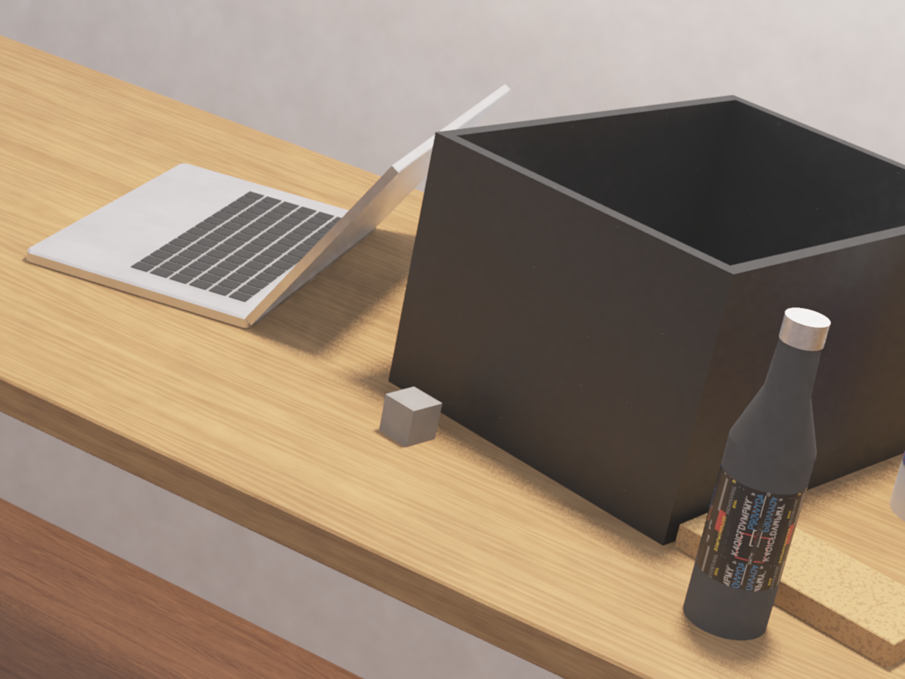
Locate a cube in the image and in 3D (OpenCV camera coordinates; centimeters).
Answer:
(410, 416), at (-3.2, 6.0, 151.3)

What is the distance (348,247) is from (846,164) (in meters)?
0.47

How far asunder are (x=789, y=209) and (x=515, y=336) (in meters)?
0.39

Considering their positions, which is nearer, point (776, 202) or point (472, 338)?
point (472, 338)

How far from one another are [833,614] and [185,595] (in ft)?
5.48

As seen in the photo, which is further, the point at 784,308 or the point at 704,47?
the point at 704,47

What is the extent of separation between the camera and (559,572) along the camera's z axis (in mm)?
1385

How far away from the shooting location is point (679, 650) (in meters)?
1.32

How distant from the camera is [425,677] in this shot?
2.72 m

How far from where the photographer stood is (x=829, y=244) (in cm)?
146.6

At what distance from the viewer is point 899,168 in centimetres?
170.3

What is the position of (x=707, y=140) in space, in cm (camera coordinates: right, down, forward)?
(23.6, -18.4, 180.5)

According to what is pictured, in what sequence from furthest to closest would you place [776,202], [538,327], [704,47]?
[704,47]
[776,202]
[538,327]

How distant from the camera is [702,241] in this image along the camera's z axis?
73.37 inches

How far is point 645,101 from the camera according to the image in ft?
7.63

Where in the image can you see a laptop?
(227, 236)

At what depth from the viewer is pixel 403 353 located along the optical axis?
1610 mm

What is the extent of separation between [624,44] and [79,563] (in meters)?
1.18

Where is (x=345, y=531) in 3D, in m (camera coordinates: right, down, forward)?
(-0.076, 0.136, 1.381)
